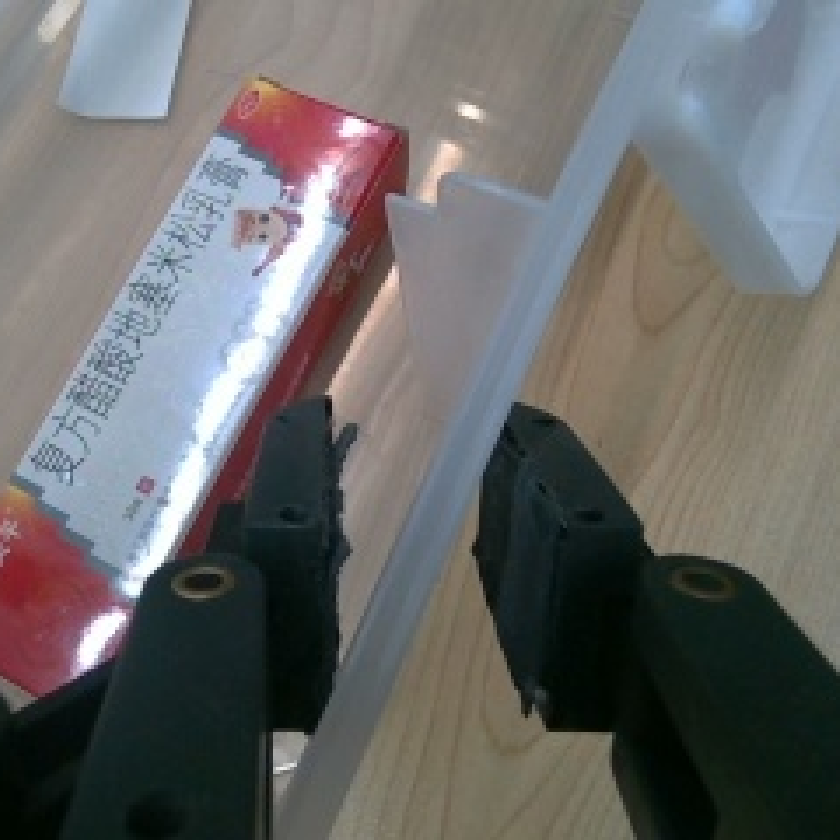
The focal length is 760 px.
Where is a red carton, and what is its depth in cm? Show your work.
Location: (232, 302)
Edge pixels: (13, 676), (345, 112)
Apparent size = sqrt((345 - 13)**2 + (676 - 112)**2) = 654 px
Actual size ~ 13.7 cm
Depth = focal length * actual size / apparent size = 760 * 13.7 / 654 = 15.9 cm
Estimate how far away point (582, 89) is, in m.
0.199
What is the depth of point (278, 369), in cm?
15.9
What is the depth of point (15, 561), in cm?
15.3
